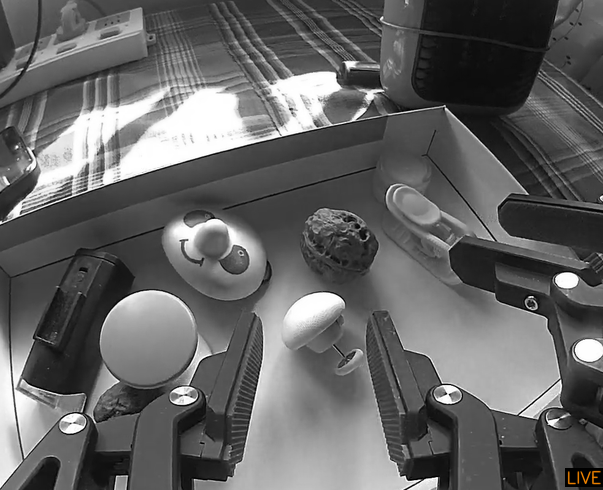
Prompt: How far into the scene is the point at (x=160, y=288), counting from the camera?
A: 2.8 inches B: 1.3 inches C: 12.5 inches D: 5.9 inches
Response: D: 5.9 inches

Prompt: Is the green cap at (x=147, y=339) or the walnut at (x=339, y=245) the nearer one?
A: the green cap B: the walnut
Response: A: the green cap

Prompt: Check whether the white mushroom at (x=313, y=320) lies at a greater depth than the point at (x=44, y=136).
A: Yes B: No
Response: B: No

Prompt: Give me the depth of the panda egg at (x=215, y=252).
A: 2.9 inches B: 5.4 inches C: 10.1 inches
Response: B: 5.4 inches

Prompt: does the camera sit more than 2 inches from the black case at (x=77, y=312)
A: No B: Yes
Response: B: Yes

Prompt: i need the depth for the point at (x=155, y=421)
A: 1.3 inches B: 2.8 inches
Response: B: 2.8 inches

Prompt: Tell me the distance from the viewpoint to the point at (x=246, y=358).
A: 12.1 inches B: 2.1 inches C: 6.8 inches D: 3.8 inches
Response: D: 3.8 inches

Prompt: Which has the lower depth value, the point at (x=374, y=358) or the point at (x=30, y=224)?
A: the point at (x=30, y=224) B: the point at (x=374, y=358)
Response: B: the point at (x=374, y=358)

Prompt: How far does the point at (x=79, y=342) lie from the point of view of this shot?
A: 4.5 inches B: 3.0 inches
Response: A: 4.5 inches

